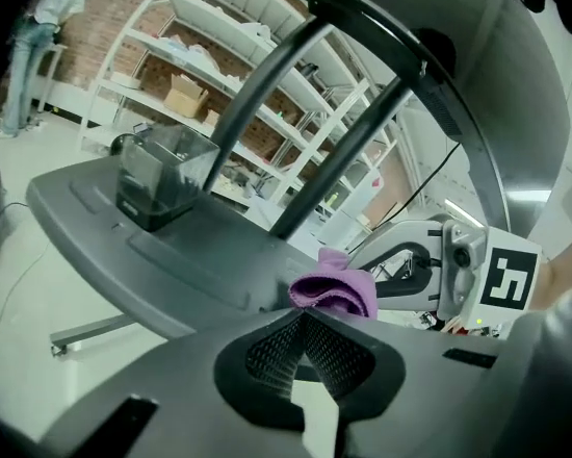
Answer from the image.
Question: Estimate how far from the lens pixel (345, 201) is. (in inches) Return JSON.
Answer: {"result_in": 89.7}

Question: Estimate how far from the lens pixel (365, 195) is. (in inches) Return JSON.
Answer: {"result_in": 92.2}

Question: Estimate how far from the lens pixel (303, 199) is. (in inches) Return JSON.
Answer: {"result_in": 12.1}

